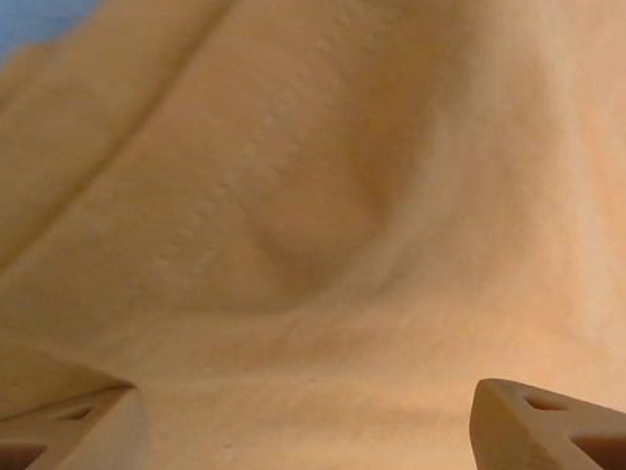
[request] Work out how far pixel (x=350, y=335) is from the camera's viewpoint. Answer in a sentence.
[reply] Seen from the camera, pixel (x=350, y=335) lies at a depth of 10.9 cm.
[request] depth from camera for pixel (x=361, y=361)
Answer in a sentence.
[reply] Relative to the camera, pixel (x=361, y=361) sits at a depth of 11.1 cm.
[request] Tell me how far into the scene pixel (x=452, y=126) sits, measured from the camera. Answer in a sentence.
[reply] From the viewpoint of this photo, pixel (x=452, y=126) is 11.1 cm away.
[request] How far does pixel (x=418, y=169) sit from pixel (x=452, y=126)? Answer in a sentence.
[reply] Measured point to point, pixel (x=452, y=126) and pixel (x=418, y=169) are 1.3 cm apart.
